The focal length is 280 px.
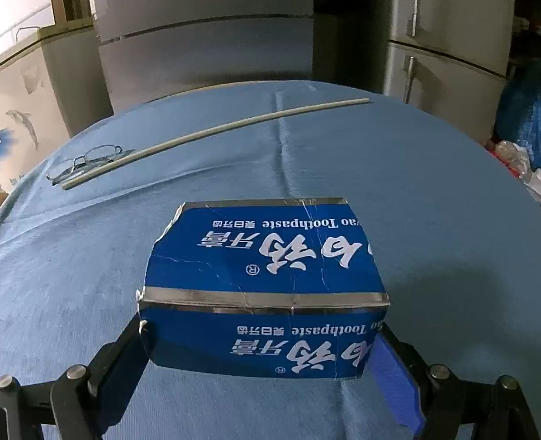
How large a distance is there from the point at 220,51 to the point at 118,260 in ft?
2.078

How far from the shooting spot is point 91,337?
0.171 m

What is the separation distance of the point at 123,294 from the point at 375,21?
99.2cm

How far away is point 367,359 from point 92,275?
0.769 ft

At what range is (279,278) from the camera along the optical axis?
9.3cm

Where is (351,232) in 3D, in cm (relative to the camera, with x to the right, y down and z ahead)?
(3.3, 0.5, 11.1)

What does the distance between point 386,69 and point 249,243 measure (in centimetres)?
83.8

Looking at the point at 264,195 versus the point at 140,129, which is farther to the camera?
the point at 140,129

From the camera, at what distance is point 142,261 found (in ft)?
0.746

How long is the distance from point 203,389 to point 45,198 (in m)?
0.353

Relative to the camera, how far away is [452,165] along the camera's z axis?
0.347 m

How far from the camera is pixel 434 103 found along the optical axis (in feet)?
2.420

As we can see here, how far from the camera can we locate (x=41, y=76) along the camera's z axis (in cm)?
61.8

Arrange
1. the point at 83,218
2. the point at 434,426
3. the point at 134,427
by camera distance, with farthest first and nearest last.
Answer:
the point at 83,218 → the point at 134,427 → the point at 434,426

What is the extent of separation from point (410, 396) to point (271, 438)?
0.109 metres

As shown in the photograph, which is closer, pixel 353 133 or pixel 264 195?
pixel 264 195

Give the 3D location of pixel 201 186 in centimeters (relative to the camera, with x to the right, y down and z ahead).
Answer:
(-7.6, -3.7, 30.4)

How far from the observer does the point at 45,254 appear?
9.13 inches

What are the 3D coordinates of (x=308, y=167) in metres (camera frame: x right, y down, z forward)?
(0.046, -0.062, 0.329)

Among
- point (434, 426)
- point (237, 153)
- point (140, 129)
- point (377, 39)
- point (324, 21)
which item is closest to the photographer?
point (434, 426)

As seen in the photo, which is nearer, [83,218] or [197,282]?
[197,282]

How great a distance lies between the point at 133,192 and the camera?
30.2cm

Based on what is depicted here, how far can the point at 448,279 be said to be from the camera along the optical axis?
0.206 m
